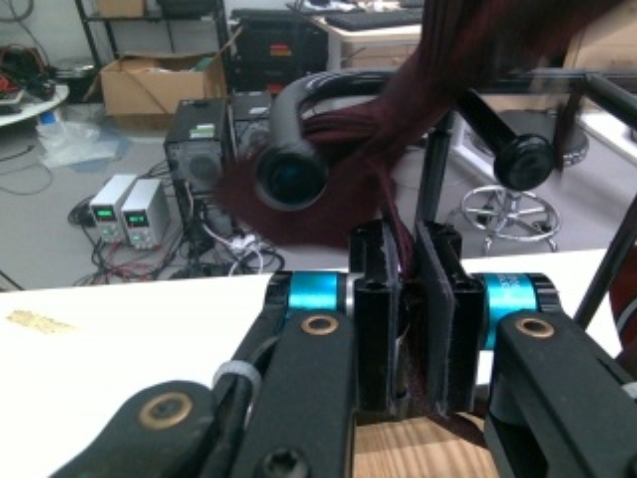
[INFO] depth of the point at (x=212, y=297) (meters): 0.36
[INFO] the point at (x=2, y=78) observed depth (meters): 2.25
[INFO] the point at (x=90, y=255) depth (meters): 1.51
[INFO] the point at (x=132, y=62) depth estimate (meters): 2.41
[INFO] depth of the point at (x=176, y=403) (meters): 0.06
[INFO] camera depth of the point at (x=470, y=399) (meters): 0.08
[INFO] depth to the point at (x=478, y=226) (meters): 1.51
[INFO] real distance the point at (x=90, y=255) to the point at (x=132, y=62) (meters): 1.37
